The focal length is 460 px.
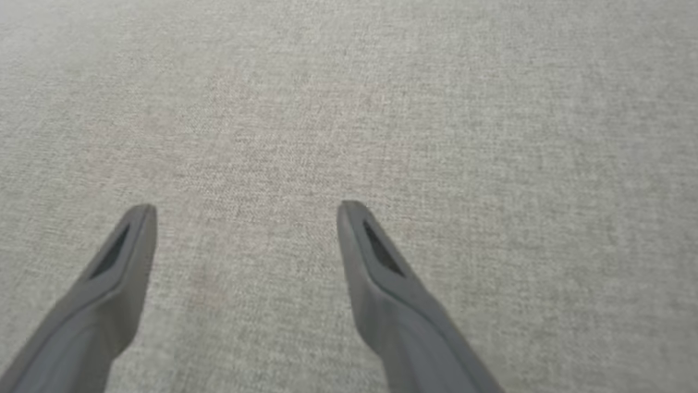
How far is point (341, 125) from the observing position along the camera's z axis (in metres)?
0.16

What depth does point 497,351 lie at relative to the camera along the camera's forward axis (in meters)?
0.11

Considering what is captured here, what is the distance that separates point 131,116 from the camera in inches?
7.00

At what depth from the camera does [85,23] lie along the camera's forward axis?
0.846 feet

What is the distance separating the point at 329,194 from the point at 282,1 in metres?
0.15

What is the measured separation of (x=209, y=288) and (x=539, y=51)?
0.15 m

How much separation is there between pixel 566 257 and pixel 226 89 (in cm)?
13.4

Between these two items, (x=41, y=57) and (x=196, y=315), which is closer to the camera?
(x=196, y=315)

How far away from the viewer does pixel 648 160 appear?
141 millimetres

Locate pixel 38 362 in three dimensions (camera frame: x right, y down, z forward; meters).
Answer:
(-0.046, 0.025, 0.061)

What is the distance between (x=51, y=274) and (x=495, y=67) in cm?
17.1

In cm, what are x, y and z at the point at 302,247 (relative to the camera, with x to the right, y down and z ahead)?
(-1.4, 1.5, 13.0)

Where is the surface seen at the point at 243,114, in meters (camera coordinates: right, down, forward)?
(-0.041, -0.032, 0.171)

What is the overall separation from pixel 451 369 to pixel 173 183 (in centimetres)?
11.3

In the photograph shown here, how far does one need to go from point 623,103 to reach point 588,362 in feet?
0.29

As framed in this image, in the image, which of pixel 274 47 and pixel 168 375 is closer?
pixel 168 375

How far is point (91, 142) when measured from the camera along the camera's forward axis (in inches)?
6.63

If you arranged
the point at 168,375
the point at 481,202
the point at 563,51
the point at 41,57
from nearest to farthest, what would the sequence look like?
the point at 168,375, the point at 481,202, the point at 563,51, the point at 41,57

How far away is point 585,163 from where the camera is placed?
5.59 inches

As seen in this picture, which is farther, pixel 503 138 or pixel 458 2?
pixel 458 2

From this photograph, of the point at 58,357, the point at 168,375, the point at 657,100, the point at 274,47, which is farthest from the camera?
the point at 274,47

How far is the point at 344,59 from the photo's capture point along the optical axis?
190mm

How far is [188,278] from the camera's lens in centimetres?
12.7
